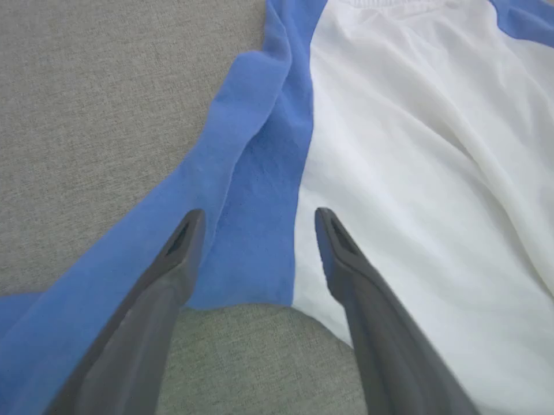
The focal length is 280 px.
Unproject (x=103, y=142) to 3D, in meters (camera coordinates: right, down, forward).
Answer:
(-0.098, -0.037, 0.148)

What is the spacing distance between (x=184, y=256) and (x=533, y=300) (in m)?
0.192

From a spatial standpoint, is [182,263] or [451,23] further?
[451,23]

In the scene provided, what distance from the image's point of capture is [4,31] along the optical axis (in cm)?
15.4

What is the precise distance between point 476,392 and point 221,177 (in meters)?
0.171

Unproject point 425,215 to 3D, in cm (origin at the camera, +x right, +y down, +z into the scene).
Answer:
(8.1, 0.4, 16.2)

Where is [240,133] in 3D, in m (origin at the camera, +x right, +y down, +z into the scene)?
(-0.018, -0.036, 0.135)

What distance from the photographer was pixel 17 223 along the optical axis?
0.133 m

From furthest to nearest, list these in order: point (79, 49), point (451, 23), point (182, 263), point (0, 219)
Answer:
point (451, 23)
point (79, 49)
point (0, 219)
point (182, 263)

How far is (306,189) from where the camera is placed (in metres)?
0.154

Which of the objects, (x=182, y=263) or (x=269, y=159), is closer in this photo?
(x=182, y=263)

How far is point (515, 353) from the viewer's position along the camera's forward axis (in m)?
0.158

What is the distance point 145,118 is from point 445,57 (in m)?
0.193

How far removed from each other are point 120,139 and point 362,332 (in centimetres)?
15.1

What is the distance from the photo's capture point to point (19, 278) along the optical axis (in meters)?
0.129

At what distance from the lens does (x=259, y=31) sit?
0.178 m

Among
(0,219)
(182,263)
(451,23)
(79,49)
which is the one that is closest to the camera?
(182,263)

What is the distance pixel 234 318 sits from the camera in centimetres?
14.6

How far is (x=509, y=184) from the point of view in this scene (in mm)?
167

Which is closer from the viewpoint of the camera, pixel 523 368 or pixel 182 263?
pixel 182 263

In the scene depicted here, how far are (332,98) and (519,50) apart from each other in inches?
5.91

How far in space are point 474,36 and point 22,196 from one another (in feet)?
0.963

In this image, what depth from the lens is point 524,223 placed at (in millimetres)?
166
